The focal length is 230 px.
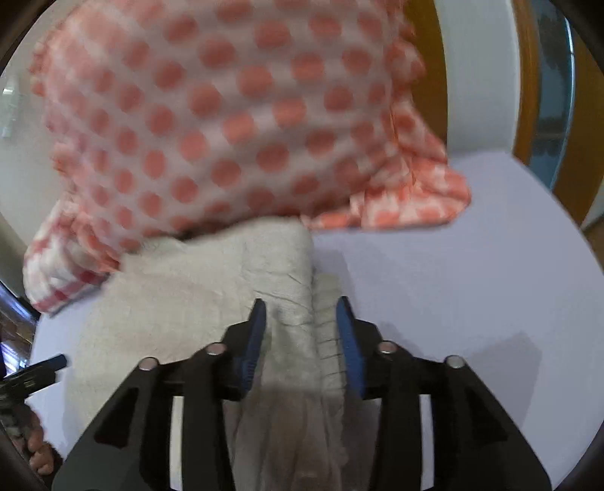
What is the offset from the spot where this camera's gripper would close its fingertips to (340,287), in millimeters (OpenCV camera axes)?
(28, -6, 40)

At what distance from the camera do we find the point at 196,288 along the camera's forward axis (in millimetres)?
158

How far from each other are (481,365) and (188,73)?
288mm

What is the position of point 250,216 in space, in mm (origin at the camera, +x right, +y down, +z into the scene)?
(-47, -28, 211)

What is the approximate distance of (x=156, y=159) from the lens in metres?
0.161

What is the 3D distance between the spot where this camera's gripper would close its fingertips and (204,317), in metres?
0.065

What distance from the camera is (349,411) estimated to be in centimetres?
11.4

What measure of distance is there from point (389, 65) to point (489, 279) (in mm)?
196

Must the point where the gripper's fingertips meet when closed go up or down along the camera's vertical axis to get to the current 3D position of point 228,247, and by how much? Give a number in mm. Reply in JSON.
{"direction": "up", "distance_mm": 36}

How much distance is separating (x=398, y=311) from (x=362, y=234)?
8.0 centimetres

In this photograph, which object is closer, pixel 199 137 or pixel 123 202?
pixel 199 137

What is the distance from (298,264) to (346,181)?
0.092 meters

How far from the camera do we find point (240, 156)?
17.0cm

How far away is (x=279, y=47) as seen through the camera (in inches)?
4.64

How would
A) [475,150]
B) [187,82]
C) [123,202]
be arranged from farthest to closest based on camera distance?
[475,150] → [123,202] → [187,82]

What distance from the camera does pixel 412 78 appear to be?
0.563ft

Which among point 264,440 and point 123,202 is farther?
point 123,202

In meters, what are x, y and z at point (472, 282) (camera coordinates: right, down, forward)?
(0.133, 0.027, 0.142)

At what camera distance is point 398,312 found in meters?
0.151

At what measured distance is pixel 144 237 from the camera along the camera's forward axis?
0.208m

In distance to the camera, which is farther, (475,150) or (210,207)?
(475,150)

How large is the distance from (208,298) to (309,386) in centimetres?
8.9

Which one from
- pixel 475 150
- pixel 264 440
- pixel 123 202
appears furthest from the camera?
pixel 475 150

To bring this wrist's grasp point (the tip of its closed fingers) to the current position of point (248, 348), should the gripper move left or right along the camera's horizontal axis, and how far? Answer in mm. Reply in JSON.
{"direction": "left", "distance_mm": 21}

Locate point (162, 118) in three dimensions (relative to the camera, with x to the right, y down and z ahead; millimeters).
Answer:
(-110, -102, 140)

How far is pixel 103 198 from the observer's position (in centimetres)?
17.3

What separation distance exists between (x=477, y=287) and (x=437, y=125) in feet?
0.741
